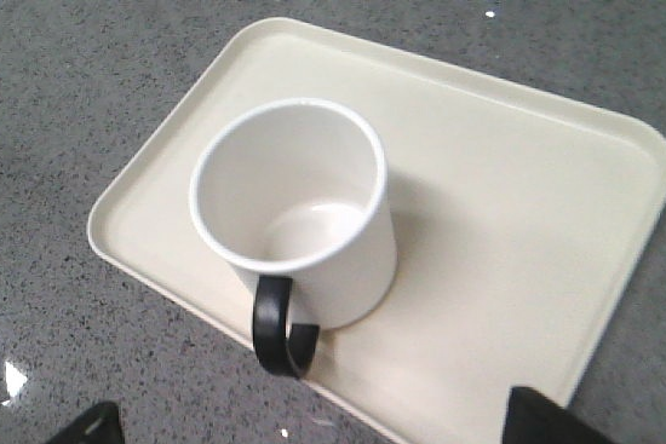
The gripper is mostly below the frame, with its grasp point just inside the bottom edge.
Operator: How far forward until the jaws are level with the mug in cm?
Robot: about 24.9 cm
Operator: Does reaching the mug mean moving the hand left or right?
Robot: left
